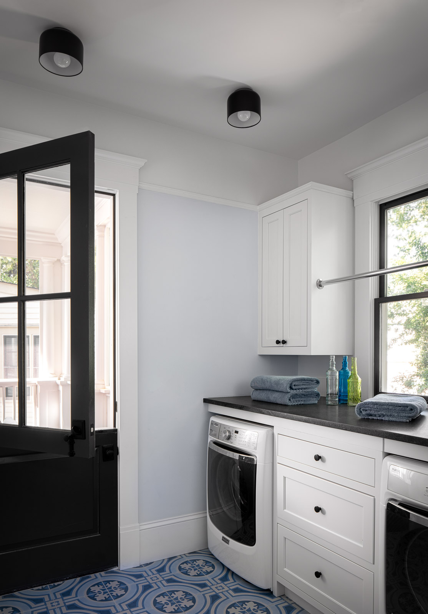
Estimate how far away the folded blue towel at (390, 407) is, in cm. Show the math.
Opposite edges: (356, 404), (425, 409)
Real span ≈ 29.6 cm
Apparent span = sqrt((425 - 356)^2 + (409 - 404)^2) = 69 px
Focal length ≈ 450 px
Depth = focal length * real span / apparent span = 450 * 29.6 / 69 = 193.0 cm
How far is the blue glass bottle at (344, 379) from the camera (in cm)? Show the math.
Opposite edges: (345, 355), (343, 403)
Real span ≈ 29.1 cm
Apparent span = sqrt((345 - 343)^2 + (403 - 355)^2) = 48 px
Depth = focal length * real span / apparent span = 450 * 29.1 / 48 = 272.8 cm
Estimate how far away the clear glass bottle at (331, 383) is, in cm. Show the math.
Opposite edges: (332, 355), (332, 404)
Real span ≈ 29.2 cm
Apparent span = 404 - 355 = 49 px
Depth = focal length * real span / apparent span = 450 * 29.2 / 49 = 268.2 cm
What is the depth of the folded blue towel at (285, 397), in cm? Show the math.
Opposite edges: (251, 397), (320, 397)
Real span ≈ 39.9 cm
Apparent span = 320 - 251 = 69 px
Depth = focal length * real span / apparent span = 450 * 39.9 / 69 = 260.2 cm
